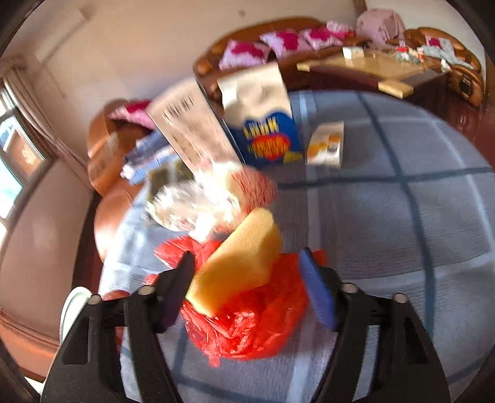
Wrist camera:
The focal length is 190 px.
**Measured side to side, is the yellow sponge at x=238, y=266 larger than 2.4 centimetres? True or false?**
True.

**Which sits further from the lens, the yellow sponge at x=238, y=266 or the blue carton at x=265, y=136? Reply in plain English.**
The blue carton is deeper.

